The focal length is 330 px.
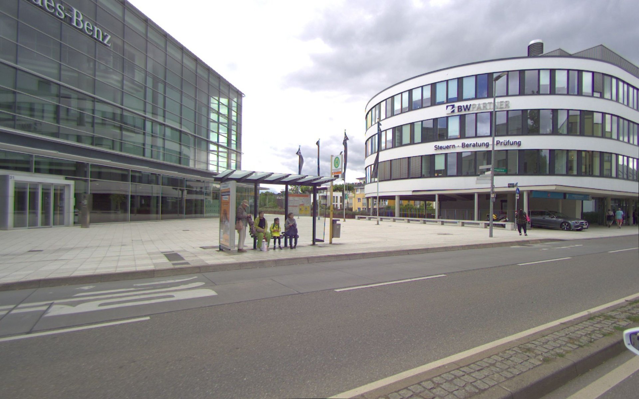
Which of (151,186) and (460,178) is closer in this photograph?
(460,178)

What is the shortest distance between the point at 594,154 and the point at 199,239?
37.0 meters

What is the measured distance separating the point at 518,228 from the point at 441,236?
7.31 m

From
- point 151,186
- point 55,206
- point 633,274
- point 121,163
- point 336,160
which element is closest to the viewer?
point 633,274

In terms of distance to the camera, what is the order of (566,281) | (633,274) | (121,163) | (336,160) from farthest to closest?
(121,163) → (336,160) → (633,274) → (566,281)

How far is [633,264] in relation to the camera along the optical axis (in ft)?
28.1

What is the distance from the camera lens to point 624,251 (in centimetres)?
1149

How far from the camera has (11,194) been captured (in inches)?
675

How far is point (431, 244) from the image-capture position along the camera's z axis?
40.7 ft

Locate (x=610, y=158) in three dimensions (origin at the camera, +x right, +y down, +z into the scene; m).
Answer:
(29.11, -4.19, 33.03)

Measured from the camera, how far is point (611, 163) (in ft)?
108

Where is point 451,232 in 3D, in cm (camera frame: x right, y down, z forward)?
(712, 164, 1802)

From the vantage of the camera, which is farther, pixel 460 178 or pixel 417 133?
pixel 417 133

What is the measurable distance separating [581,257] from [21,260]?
16.2 meters

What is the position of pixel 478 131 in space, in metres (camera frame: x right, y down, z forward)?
(17.29, -7.47, 36.20)

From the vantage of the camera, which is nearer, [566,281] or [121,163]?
[566,281]

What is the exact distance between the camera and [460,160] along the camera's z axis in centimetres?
3741

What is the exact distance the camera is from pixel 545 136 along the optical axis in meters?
30.9

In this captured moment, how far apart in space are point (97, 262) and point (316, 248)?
6019 mm

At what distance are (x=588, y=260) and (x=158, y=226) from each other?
842 inches

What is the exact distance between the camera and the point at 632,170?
35.7m

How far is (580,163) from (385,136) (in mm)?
20871

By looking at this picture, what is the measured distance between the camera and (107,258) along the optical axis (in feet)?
28.8
